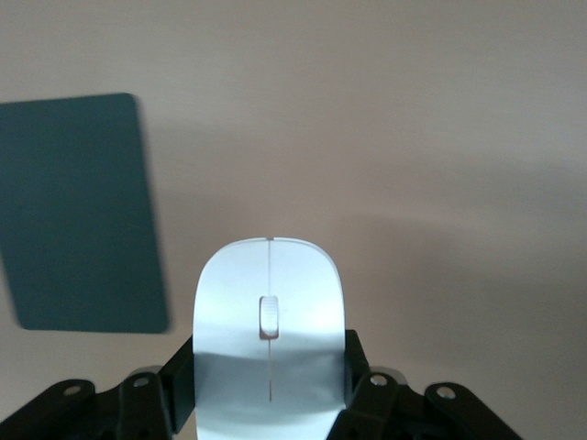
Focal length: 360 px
**Question:** Depth check: is the surface at (435, 148) in front of the mouse at (270, 330) from the camera's point of view?
A. Yes
B. No
**Answer:** B

**Question:** Depth check: is the surface at (367, 230) in front of the surface at (314, 418) from the camera's point of view?
A. Yes
B. No
**Answer:** B

**Question:** From the surface at (276, 193), how far is the mouse at (270, 330)?
A. 16.2 centimeters
B. 9.3 centimeters
**Answer:** A

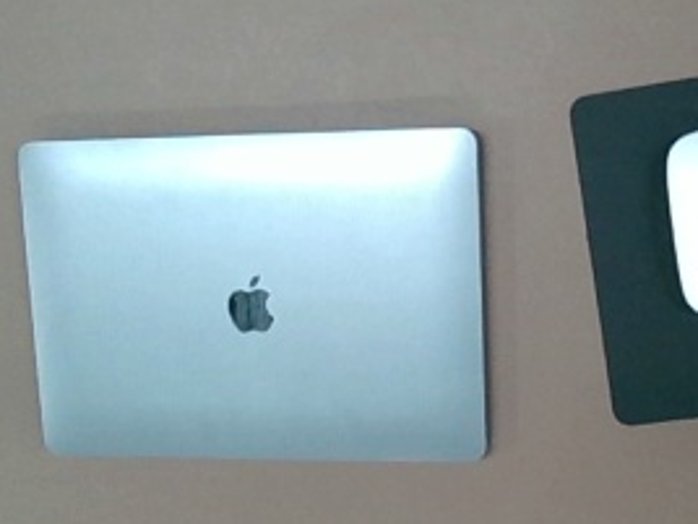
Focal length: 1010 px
**Question:** From the laptop at (259, 298), how far is the surface at (50, 123)?
A. 38.7 centimeters
B. 82.0 centimeters
C. 18.2 centimeters
**Answer:** C

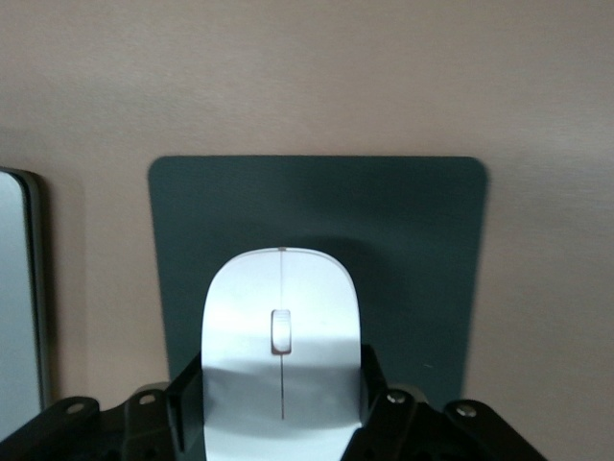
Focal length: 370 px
**Question:** From the white mouse at (284, 326), how far is the surface at (224, 396)?
A. 3.3 centimeters
B. 5.4 centimeters
C. 8.8 centimeters
D. 14.5 centimeters
**Answer:** A

